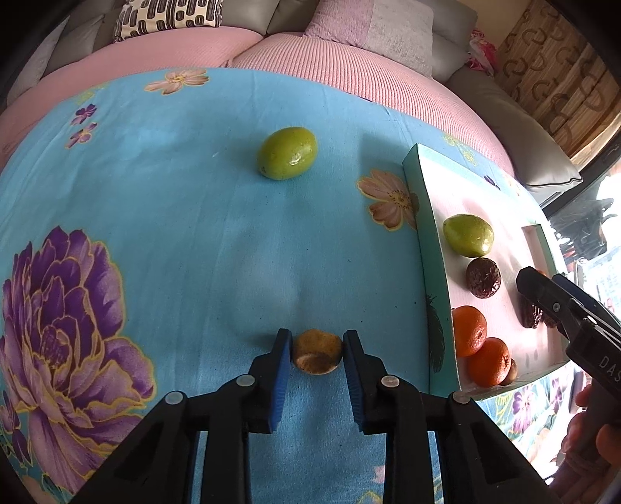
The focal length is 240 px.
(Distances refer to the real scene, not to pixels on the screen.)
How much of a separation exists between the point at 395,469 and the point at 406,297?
13.1 cm

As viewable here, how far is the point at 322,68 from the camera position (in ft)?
0.994

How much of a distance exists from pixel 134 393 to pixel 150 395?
10mm

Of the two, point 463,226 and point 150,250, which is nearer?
point 150,250

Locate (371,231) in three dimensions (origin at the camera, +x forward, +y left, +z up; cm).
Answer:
(17.5, -4.3, 3.2)

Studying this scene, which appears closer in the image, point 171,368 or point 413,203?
point 171,368

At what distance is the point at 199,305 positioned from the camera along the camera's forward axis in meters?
0.119

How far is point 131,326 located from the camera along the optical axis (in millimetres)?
101

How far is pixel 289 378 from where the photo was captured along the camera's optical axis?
11.9 cm

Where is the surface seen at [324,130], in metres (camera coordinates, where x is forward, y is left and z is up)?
(0.212, -0.010, 0.145)

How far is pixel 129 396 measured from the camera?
8.6cm

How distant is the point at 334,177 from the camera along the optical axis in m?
0.188

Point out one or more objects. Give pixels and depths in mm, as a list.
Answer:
- green fruit (287, 152): 151 mm
- small brown fruit (317, 351): 110 mm
- blue floral tablecloth (175, 216): 134 mm

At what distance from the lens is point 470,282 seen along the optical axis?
0.557 ft

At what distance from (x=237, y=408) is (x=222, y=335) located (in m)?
0.060

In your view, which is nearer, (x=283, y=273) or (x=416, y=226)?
(x=283, y=273)

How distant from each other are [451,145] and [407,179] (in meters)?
0.195

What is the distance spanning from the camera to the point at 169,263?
12.2 centimetres
